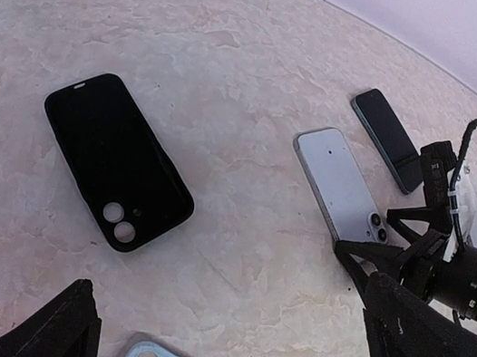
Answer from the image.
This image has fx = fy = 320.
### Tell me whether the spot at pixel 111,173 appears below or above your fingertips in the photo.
above

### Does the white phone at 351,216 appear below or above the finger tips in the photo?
above

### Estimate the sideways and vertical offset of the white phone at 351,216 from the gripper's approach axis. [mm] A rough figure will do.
right by 127 millimeters, down by 118 millimeters

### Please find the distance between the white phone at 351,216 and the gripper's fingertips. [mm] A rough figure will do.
249 millimeters

